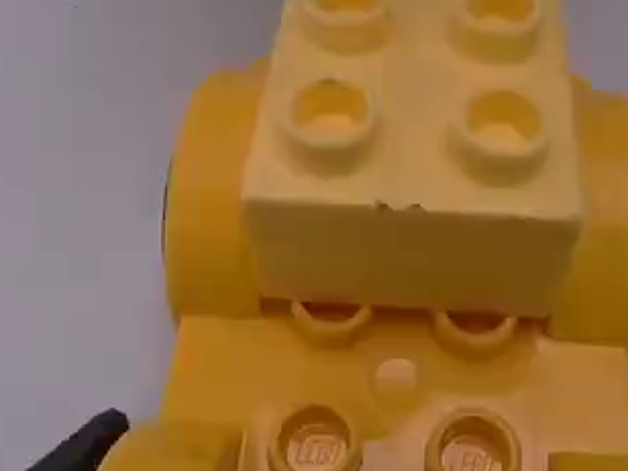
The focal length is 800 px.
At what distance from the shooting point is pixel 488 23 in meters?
0.08

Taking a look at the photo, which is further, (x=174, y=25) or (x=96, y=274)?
(x=174, y=25)

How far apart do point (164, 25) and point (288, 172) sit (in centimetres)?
7.8

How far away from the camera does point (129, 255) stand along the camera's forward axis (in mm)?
120

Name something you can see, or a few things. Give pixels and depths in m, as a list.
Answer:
- block [412, 255]: 0.077 m

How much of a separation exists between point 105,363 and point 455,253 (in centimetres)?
5.7

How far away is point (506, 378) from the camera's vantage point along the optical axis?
0.09 m

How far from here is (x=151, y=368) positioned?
111mm

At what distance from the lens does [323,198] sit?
0.07m

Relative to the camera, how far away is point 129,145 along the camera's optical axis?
0.13m

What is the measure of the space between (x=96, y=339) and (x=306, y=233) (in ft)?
0.16

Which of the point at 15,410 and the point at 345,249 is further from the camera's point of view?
the point at 15,410

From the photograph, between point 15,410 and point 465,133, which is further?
point 15,410

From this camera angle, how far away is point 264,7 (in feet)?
0.47

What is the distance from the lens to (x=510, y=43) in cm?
7.8

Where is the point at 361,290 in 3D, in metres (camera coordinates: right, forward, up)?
(0.005, 0.083, -0.006)

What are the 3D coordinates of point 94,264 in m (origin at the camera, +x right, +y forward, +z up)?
(-0.032, 0.119, -0.004)
